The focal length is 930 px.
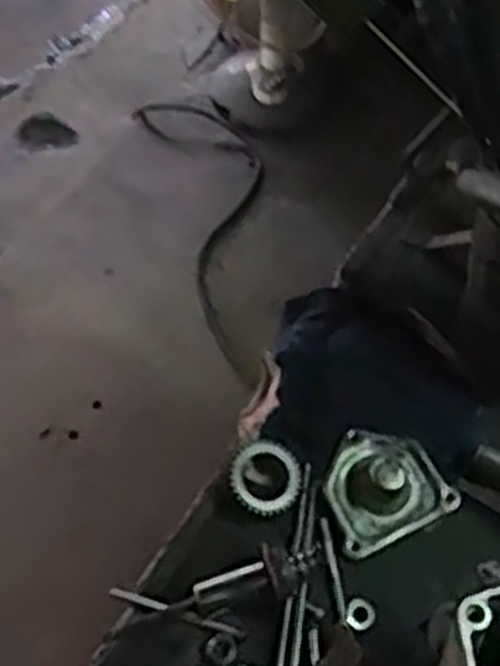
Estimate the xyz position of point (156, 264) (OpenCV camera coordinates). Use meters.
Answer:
(-0.192, -0.142, 1.931)

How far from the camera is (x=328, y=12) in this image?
45.5cm

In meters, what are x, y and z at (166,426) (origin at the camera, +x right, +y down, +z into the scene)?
(-0.149, 0.165, 1.711)

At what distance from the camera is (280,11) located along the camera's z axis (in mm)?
2115

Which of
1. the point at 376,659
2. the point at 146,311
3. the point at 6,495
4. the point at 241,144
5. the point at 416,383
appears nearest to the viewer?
the point at 376,659

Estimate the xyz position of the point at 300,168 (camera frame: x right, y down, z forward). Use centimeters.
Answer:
(11.8, -38.8, 218.4)

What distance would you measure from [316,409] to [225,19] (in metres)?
2.018

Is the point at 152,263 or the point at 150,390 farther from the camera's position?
the point at 152,263

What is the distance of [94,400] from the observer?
1720mm

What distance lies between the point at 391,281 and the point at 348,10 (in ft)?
0.982

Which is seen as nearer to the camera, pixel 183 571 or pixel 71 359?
pixel 183 571

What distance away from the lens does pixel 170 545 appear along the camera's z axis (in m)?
0.605

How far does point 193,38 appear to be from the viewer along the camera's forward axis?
2.506 m

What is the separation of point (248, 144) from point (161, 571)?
1.679 metres

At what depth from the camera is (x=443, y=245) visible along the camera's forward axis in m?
0.722

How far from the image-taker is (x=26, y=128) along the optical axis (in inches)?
101.39

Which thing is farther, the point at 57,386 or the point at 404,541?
the point at 57,386

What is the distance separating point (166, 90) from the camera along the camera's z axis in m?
2.512

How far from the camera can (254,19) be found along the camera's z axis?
2226mm

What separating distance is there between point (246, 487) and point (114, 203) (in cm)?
150.5

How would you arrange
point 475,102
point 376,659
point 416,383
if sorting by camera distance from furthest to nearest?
1. point 416,383
2. point 376,659
3. point 475,102

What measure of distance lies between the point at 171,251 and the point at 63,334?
0.287m

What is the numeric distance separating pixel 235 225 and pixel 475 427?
53.01 inches
